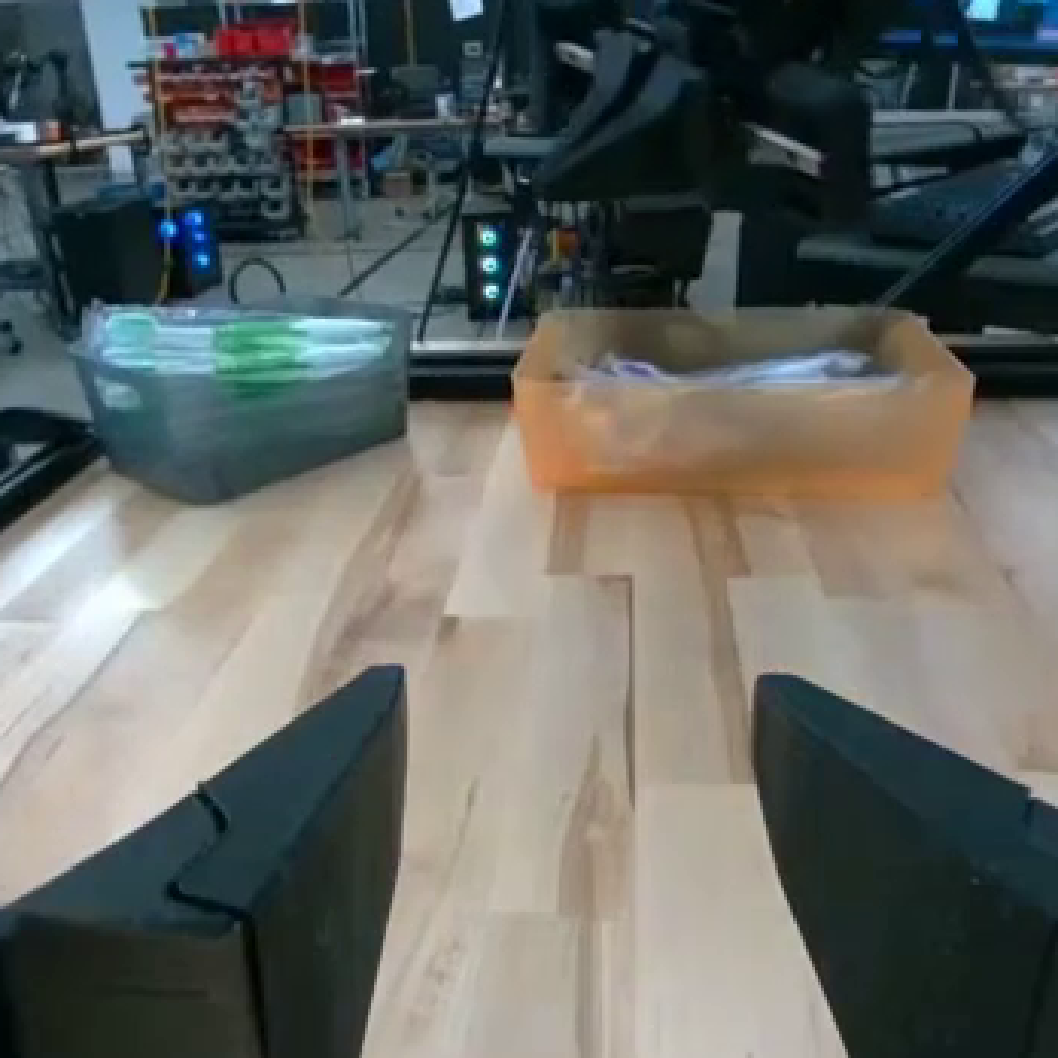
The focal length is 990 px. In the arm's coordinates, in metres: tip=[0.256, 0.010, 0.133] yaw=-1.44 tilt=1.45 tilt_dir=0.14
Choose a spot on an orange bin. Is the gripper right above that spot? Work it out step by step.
Orange bin: pixel (746, 439)
Spot straight below the gripper: below the picture
Error right in the picture ≈ 0.089 m
Error up in the picture ≈ 0.287 m
Picture right, in the arm's axes = (cos(yaw), sin(yaw)) = (cos(-1.44), sin(-1.44)) = (0.130, -0.991)
Picture up, in the arm's axes = (-sin(yaw), cos(yaw)) = (0.991, 0.130)
Move = error right × picture right + error up × picture up = 0.089 × (0.130, -0.991) + 0.287 × (0.991, 0.130) = (0.296, -0.051) m
Target = tip + move = (0.256, 0.010) + (0.296, -0.051) = (0.552, -0.041) m
Length of the move = √(0.296² + (-0.051)²) = 0.300 m
Lined up (within 0.02 m)? 0.300 ≥ 0.02, so no
